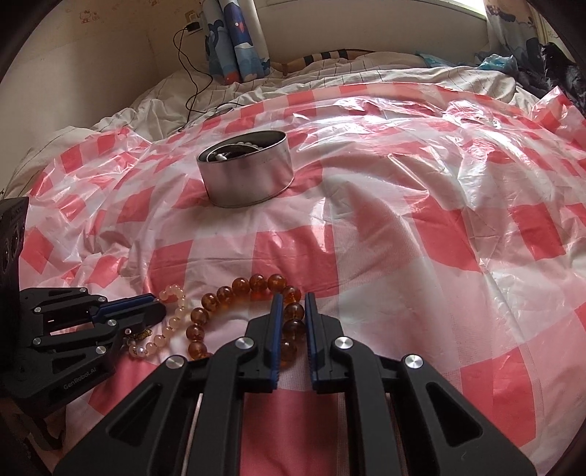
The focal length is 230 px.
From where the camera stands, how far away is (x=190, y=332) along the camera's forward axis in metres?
0.12

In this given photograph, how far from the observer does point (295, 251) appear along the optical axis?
142 mm

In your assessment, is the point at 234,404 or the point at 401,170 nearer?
the point at 234,404

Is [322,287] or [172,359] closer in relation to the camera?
[172,359]

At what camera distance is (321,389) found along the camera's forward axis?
66 millimetres

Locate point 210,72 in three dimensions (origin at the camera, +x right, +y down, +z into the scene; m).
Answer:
(-0.350, -0.720, 0.682)

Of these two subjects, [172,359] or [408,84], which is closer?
[172,359]

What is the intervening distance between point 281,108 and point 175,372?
45.5 centimetres

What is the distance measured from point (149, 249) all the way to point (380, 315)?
0.656 ft

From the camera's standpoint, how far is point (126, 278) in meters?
0.18

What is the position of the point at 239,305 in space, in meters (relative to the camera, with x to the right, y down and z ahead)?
(-0.033, 0.036, 0.129)

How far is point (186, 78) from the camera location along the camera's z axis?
615mm

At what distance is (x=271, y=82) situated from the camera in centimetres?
66.4

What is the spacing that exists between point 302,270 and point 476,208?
0.14 meters

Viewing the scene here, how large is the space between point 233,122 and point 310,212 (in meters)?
0.33

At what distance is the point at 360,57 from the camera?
0.62m

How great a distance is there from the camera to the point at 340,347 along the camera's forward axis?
0.247 ft

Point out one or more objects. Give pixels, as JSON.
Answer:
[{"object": "amber bracelet", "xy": [256, 284]}, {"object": "blue patterned curtain", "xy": [234, 40]}]
